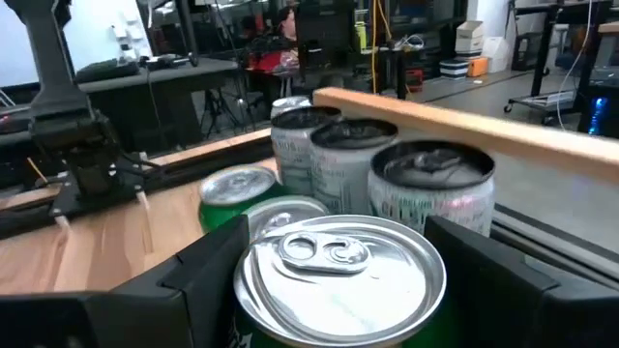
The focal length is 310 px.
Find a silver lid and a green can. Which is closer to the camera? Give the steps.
Silver lid: pixel (340, 276), depth ≈ 7.9 cm
Green can: pixel (242, 185), depth ≈ 21.6 cm
Comparison: 7.9 < 21.6
Answer: silver lid
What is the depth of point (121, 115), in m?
0.832
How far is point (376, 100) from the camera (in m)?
0.226
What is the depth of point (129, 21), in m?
2.469
